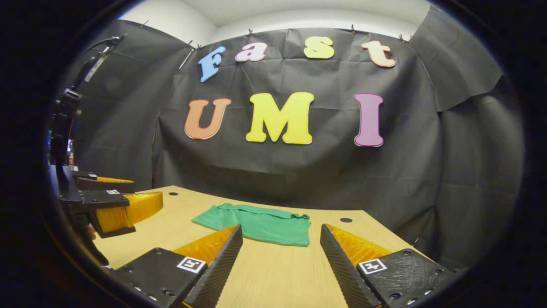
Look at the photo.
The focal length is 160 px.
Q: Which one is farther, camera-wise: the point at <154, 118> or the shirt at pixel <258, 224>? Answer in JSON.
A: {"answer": "point at <154, 118>"}
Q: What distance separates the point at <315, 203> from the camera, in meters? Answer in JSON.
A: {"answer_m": 0.765}
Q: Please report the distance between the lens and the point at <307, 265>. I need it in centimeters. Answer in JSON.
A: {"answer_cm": 29.9}
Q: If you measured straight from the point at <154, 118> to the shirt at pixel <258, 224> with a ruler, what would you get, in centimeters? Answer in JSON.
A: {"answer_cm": 102.3}
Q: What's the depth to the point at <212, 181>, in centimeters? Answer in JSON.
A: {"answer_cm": 87.7}
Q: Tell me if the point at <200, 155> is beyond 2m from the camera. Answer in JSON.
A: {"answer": false}
